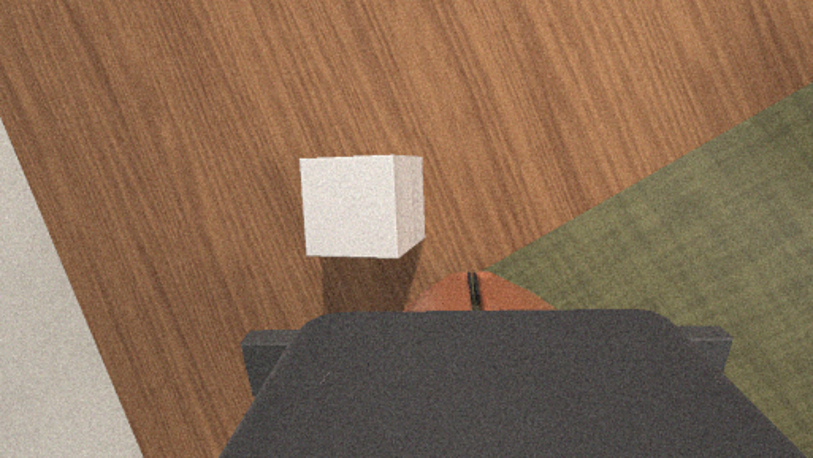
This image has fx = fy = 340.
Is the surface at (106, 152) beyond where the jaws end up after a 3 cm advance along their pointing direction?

yes

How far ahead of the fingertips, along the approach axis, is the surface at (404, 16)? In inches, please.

1.5 in

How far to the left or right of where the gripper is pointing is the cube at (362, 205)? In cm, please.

left by 4.0 cm

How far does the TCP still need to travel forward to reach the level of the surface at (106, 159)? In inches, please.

2.5 in

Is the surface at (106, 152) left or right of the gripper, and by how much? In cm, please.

left by 19.8 cm

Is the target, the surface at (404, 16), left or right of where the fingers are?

left

